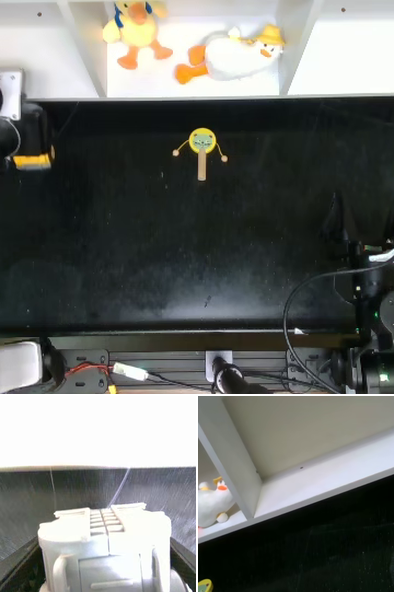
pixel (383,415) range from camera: 47.0 centimetres
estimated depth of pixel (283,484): 40.5 centimetres
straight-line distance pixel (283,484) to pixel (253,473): 8.3 centimetres
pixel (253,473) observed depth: 42.5 centimetres
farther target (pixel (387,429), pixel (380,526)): Pixel (387,429)
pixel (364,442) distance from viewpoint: 45.5 centimetres
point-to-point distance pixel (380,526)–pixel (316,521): 12.5 centimetres
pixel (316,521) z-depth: 39.0 centimetres
